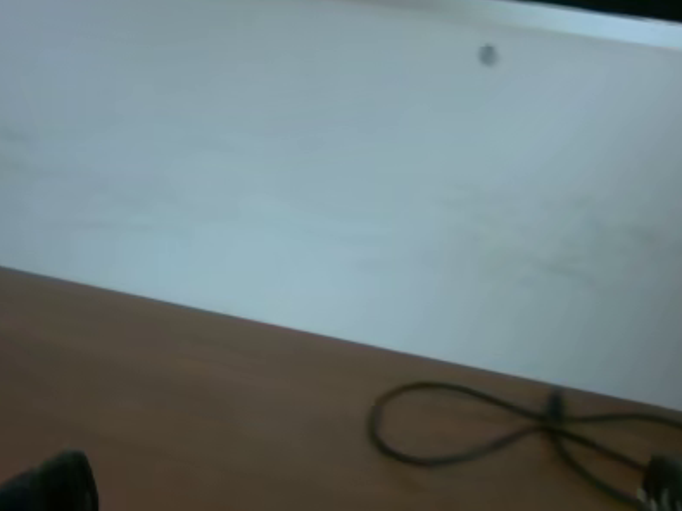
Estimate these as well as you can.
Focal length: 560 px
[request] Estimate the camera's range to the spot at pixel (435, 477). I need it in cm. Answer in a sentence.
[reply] The distance from the camera to the spot at pixel (435, 477) is 44.5 cm.
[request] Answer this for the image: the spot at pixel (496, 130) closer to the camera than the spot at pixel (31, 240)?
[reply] yes
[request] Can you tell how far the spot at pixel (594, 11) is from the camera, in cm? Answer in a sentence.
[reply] In camera coordinates, the spot at pixel (594, 11) has a depth of 57.8 cm.
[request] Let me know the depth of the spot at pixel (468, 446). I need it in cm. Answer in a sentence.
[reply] The spot at pixel (468, 446) sits 49.0 cm from the camera.
